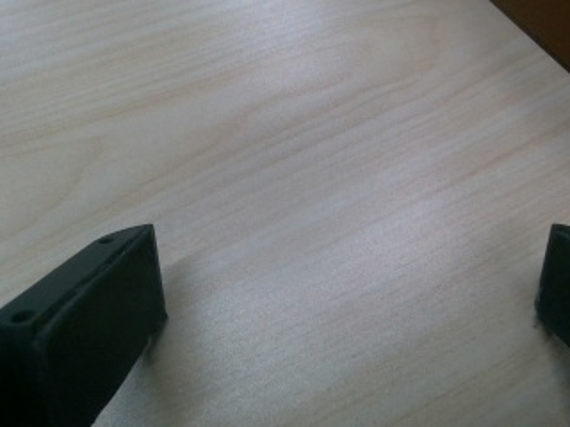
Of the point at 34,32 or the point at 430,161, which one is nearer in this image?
the point at 430,161

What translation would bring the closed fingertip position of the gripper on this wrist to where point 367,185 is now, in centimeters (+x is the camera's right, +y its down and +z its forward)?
(0.8, -1.6, 0.2)

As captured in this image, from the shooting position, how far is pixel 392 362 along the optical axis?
0.093 meters

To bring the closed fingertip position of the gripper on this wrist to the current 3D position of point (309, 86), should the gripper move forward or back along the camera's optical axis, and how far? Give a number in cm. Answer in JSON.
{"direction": "forward", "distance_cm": 2.0}

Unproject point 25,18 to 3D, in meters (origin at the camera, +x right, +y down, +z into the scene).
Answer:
(-0.100, -0.075, 0.155)

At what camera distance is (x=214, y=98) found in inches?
5.20

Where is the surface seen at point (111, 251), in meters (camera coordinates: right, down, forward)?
(-0.032, 0.007, 0.073)

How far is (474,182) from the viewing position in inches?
4.42

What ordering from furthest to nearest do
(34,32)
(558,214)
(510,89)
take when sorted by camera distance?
(34,32), (510,89), (558,214)

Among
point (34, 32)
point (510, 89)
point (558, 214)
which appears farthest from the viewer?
point (34, 32)

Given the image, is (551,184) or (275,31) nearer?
(551,184)

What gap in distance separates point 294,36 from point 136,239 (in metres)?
0.101

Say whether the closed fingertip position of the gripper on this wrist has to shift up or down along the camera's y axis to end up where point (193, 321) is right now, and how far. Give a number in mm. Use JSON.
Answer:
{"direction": "down", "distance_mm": 20}

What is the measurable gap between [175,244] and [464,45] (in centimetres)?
12.2

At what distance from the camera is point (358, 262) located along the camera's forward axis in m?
0.105

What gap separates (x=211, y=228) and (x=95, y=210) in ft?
0.115

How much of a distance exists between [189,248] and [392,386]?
0.210ft

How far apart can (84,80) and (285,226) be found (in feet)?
0.297

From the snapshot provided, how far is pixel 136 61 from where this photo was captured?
142 mm

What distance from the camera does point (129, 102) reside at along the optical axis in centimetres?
13.3

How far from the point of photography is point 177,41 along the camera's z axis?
14.5 centimetres

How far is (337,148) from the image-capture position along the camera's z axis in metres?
0.121

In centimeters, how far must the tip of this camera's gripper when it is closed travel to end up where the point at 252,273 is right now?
2.8

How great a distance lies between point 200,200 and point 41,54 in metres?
0.089

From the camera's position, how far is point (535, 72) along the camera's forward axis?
0.130 meters

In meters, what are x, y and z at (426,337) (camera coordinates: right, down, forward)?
(0.036, 0.031, 0.095)

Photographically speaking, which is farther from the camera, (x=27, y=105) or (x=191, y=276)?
(x=27, y=105)
